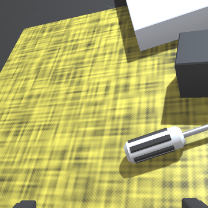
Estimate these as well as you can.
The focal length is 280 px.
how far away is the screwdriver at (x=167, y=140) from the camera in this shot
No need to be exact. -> I'd estimate 22 centimetres.
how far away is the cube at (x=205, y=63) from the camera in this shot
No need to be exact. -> I'd estimate 23 centimetres.
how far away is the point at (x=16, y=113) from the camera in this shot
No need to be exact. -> I'd estimate 33 centimetres.
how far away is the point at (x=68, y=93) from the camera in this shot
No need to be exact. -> I'd estimate 33 centimetres.
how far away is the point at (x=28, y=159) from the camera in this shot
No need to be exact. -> I'd estimate 28 centimetres.
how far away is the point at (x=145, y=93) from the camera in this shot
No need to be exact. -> I'd estimate 29 centimetres.
